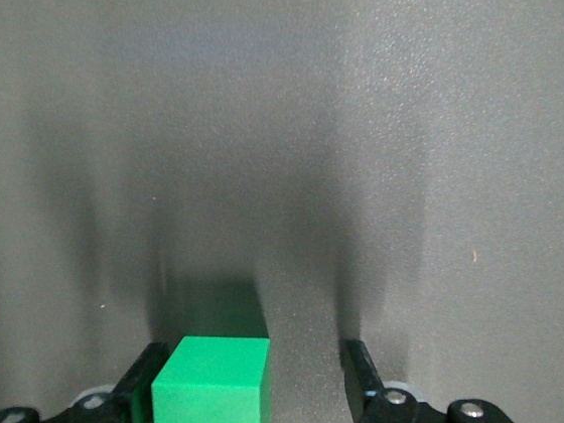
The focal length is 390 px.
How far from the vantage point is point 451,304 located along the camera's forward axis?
0.148 metres

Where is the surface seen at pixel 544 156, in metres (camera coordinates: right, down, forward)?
(0.094, -0.020, 0.139)

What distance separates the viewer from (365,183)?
144 mm

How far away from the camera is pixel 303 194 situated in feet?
0.476

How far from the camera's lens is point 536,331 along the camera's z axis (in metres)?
0.147

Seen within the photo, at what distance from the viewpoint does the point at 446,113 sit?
0.139m

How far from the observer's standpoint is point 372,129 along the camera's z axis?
0.141m

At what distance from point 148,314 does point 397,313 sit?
98 millimetres

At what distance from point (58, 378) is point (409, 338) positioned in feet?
0.474

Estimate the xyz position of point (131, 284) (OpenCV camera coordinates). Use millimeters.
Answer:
(-59, 29, 152)

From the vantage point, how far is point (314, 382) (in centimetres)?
15.4

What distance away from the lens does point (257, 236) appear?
0.148 meters

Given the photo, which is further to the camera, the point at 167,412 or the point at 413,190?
the point at 413,190

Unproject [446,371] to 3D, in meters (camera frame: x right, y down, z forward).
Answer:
(0.065, 0.063, 0.151)

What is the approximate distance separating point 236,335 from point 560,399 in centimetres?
13.1

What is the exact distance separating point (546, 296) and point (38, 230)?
19.7 cm

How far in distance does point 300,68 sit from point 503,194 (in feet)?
0.283

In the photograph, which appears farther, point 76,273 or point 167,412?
point 76,273

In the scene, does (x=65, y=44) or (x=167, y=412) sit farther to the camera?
(x=65, y=44)

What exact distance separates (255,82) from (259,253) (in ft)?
0.205

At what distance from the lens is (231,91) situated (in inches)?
5.57
